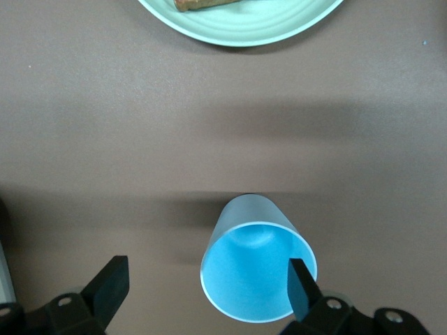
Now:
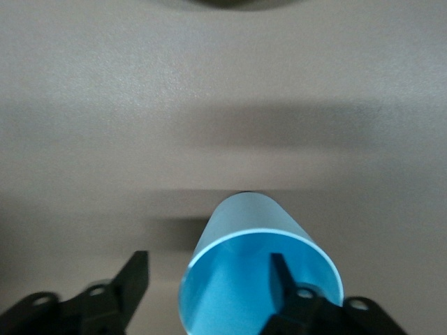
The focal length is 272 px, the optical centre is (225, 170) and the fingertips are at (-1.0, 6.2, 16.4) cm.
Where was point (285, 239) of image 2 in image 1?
[279, 231]
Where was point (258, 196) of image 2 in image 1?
[258, 197]
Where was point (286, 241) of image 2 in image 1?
[280, 232]
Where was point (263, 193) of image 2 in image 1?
[263, 195]
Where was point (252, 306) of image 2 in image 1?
[257, 287]
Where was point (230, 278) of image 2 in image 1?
[236, 260]
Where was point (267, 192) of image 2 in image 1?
[266, 194]
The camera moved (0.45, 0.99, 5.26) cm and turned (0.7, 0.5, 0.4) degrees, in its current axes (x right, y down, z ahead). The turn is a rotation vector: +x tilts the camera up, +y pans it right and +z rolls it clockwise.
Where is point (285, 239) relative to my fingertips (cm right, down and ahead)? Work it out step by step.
Same point in image 1: (279, 231)
Lens distortion: small
Corrected for the turn = (279, 231) rotated by (-0.7, -0.5, -0.4) degrees = (277, 234)
Shift in x = 277 − 285 = -8 px, too small to triangulate
Estimated depth ≈ 19.6 cm
Right of the camera = (x − centre x) × depth ÷ focal length = (285 − 225) × 19.6 ÷ 272 = 4.3 cm
Down from the camera = (y − centre y) × depth ÷ focal length = (239 − 170) × 19.6 ÷ 272 = 5.0 cm
From the fingertips = (right, down, depth) − fingertips = (4.3, 5.0, 19.6) − (-1.0, 6.2, 16.4) = (5.3, -1.2, 3.2) cm
Would the fingertips close on that exact spot? no
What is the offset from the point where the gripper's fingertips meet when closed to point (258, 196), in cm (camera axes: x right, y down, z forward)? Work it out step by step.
Same point in image 1: (258, 197)
Lens distortion: small
Corrected for the turn = (258, 197) rotated by (-0.7, -0.5, -0.4) degrees = (256, 200)
Shift in y = 200 − 196 = 4 px, too small to triangulate
Estimated depth ≈ 19.0 cm
Right of the camera = (x − centre x) × depth ÷ focal length = (258 − 225) × 19.0 ÷ 272 = 2.3 cm
Down from the camera = (y − centre y) × depth ÷ focal length = (196 − 170) × 19.0 ÷ 272 = 1.8 cm
From the fingertips = (right, down, depth) − fingertips = (2.3, 1.8, 19.0) − (-1.0, 6.2, 16.4) = (3.3, -4.4, 2.6) cm
Would the fingertips close on that exact spot? no
